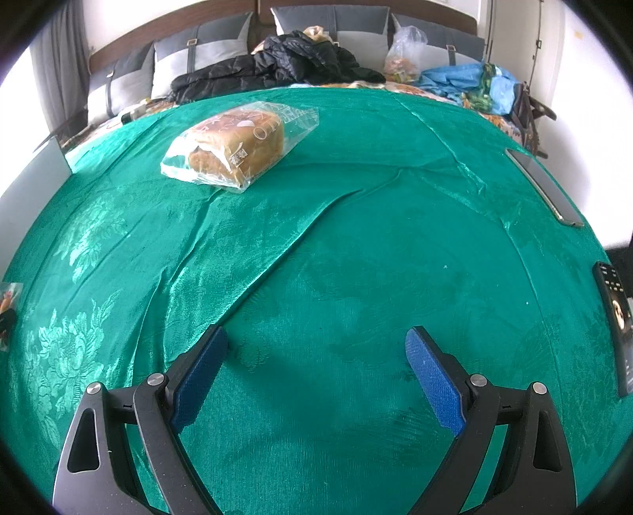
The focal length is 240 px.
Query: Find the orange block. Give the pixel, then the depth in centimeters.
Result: I can't find the orange block in this picture.
Query: Where in the image do you see a black jacket, and how far from the camera (in centimeters)?
Result: <276, 59>, 64.7 cm
